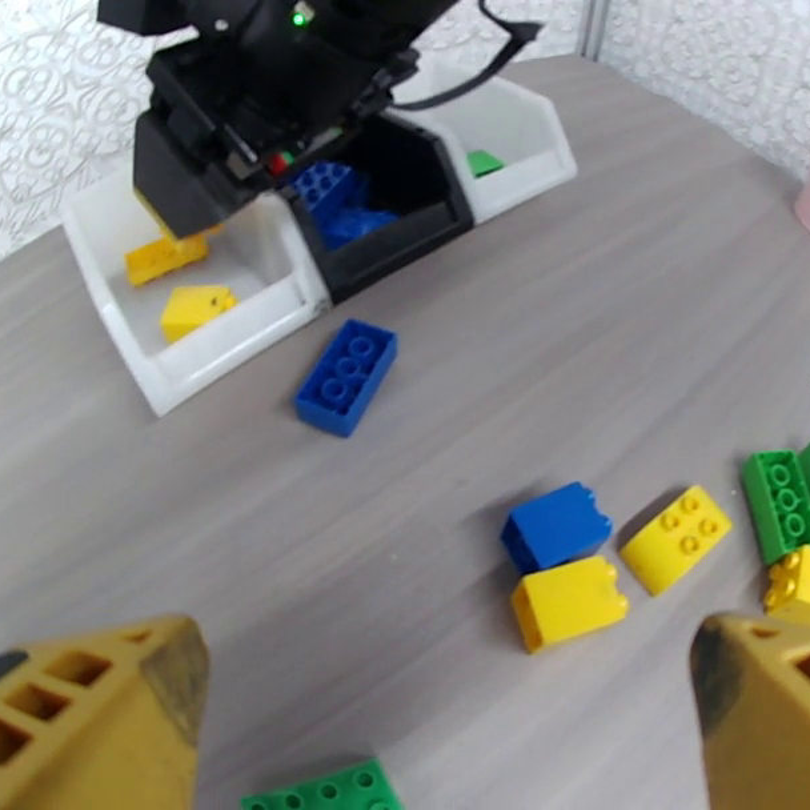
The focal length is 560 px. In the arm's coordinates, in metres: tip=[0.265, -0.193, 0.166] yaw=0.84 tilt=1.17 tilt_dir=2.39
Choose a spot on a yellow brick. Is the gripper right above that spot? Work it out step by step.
Yellow brick: pixel (561, 602)
Where the gripper would land: (418, 725)
Offset right in the picture ≈ 0.059 m
Offset up in the picture ≈ 0.050 m
Picture right, in the arm's axes = (cos(yaw), sin(yaw)) = (cos(0.84), sin(0.84)) = (0.667, 0.745)
Picture up, in the arm's axes = (-sin(yaw), cos(yaw)) = (-0.745, 0.667)
Move = offset right × picture right + offset up × picture up = 0.059 × (0.667, 0.745) + 0.050 × (-0.745, 0.667) = (0.002, 0.077) m
New position = tip + move = (0.265, -0.193) + (0.002, 0.077) = (0.267, -0.116) m
Length of the move = √(0.002² + 0.077²) = 0.077 m
Lined up (within 0.02 m)? 0.077 ≥ 0.02, so no
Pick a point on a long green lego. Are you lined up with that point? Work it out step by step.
Long green lego: pixel (772, 476)
Where the gripper would land: (418, 725)
Offset right in the picture ≈ 0.199 m
Offset up in the picture ≈ 0.114 m
Picture right, in the arm's axes = (cos(yaw), sin(yaw)) = (cos(0.84), sin(0.84)) = (0.667, 0.745)
Picture up, in the arm's axes = (-sin(yaw), cos(yaw)) = (-0.745, 0.667)
Move = offset right × picture right + offset up × picture up = 0.199 × (0.667, 0.745) + 0.114 × (-0.745, 0.667) = (0.048, 0.224) m
New position = tip + move = (0.265, -0.193) + (0.048, 0.224) = (0.313, 0.031) m
Length of the move = √(0.048² + 0.224²) = 0.229 m
Lined up (within 0.02 m)? 0.229 ≥ 0.02, so no
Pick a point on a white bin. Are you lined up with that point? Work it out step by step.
White bin: pixel (261, 260)
Where the gripper would land: (418, 725)
Offset right in the picture ≈ -0.107 m
Offset up in the picture ≈ 0.265 m
Picture right, in the arm's axes = (cos(yaw), sin(yaw)) = (cos(0.84), sin(0.84)) = (0.667, 0.745)
Picture up, in the arm's axes = (-sin(yaw), cos(yaw)) = (-0.745, 0.667)
Move = offset right × picture right + offset up × picture up = -0.107 × (0.667, 0.745) + 0.265 × (-0.745, 0.667) = (-0.269, 0.097) m
New position = tip + move = (0.265, -0.193) + (-0.269, 0.097) = (-0.004, -0.096) m
Length of the move = √((-0.269)² + 0.097²) = 0.286 m
Lined up (within 0.02 m)? 0.286 ≥ 0.02, so no
